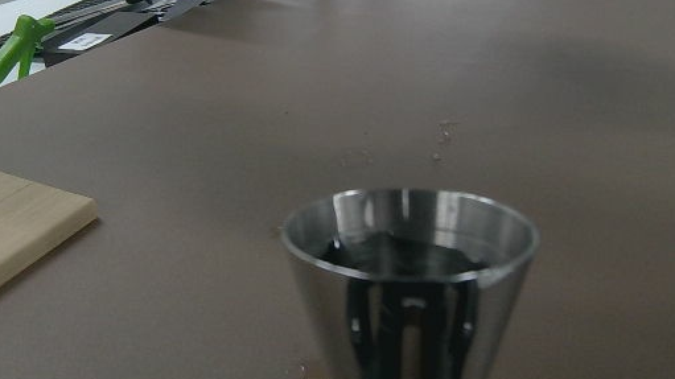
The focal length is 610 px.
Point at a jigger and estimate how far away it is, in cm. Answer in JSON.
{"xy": [394, 318], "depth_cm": 11.2}
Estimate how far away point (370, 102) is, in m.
0.675
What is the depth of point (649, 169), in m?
0.540
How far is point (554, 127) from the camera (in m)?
0.618
